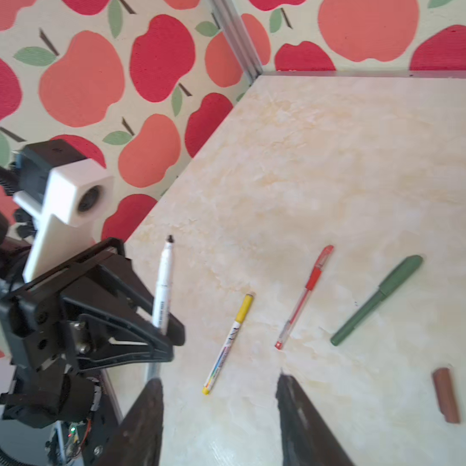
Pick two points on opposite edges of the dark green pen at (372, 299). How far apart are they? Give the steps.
True span ≈ 13.9 cm
Endpoints: (330, 340), (420, 255)
Apparent span = √((420 - 330)² + (340 - 255)²) = 124 px
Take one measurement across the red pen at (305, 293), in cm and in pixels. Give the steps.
True span ≈ 15.0 cm
Endpoints: (278, 349), (329, 245)
Apparent span = √((329 - 278)² + (349 - 245)²) = 116 px
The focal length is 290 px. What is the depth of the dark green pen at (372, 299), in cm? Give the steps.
Distance = focal length · true span / apparent span = 290 · 13.9 / 124 = 32.5 cm
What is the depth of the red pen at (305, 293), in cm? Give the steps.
Distance = focal length · true span / apparent span = 290 · 15.0 / 116 = 37.5 cm
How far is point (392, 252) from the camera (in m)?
0.36
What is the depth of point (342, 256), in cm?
39.2
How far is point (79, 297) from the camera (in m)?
0.17
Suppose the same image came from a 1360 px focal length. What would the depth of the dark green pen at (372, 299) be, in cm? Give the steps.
Distance = focal length · true span / apparent span = 1360 · 13.9 / 124 = 152.5 cm
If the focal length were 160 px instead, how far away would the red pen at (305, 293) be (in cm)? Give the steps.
Distance = focal length · true span / apparent span = 160 · 15.0 / 116 = 20.7 cm
